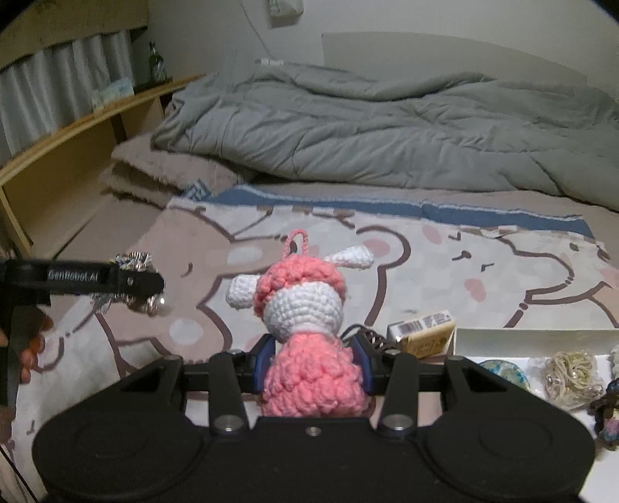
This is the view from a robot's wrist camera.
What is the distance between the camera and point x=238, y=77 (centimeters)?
78.9 cm.
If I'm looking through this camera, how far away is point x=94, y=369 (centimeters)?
31.8 cm.
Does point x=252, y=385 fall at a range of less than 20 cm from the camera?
Yes.
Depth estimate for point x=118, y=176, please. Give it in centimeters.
71.4 cm.
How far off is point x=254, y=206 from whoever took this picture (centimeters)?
57.5 cm.
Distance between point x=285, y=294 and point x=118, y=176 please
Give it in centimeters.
89.0 cm.
